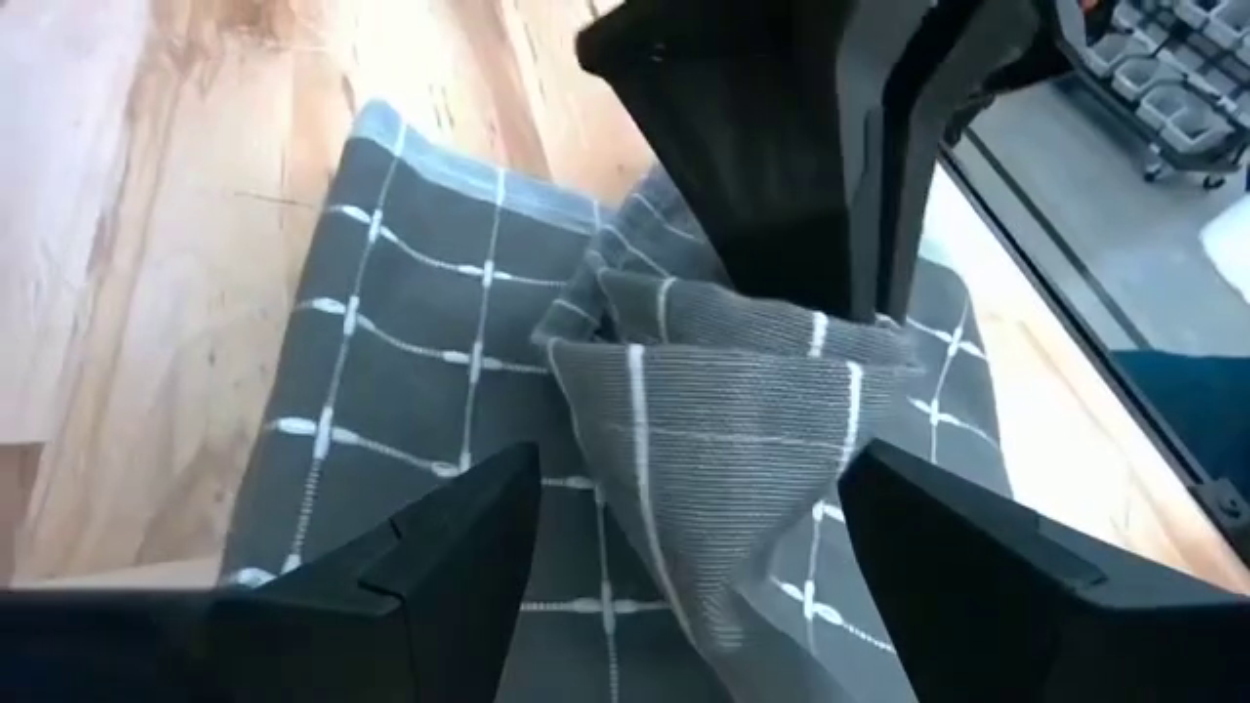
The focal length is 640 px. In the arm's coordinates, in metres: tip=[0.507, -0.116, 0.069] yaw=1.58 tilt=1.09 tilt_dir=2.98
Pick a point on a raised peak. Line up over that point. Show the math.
Raised peak: pixel (723, 372)
Going straight down, the gripper lands at: (688, 468)
Gap right in the image ≈ -0.002 m
Gap up in the image ≈ 0.005 m
Image right, in the arm's axes = (cos(yaw), sin(yaw)) = (cos(1.58), sin(1.58)) = (-0.009, 1.000)
Image up, in the arm's axes = (-sin(yaw), cos(yaw)) = (-1.000, -0.009)
Move = gap right × image right + gap up × image up = -0.002 × (-0.009, 1.000) + 0.005 × (-1.000, -0.009) = (-0.005, -0.002) m
Target = tip + move = (0.507, -0.116) + (-0.005, -0.002) = (0.502, -0.118) m
Length of the move = √((-0.005)² + (-0.002)²) = 0.005 m
Lined up already (within 0.02 m)? 0.005 < 0.02, so yes
